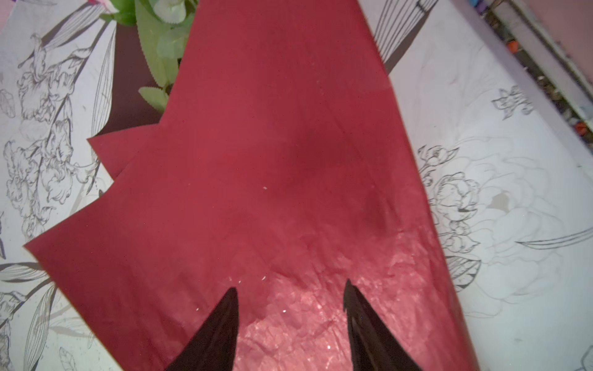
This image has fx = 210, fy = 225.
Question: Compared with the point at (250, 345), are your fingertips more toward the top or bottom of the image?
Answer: The fingertips are closer to the top edge than the point at (250, 345).

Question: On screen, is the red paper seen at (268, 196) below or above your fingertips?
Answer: In the image, the red paper seen at (268, 196) is above the fingertips.

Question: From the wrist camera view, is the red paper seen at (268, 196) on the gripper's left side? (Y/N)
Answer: Y

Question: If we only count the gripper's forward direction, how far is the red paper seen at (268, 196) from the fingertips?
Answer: Estimated 0.060 m.

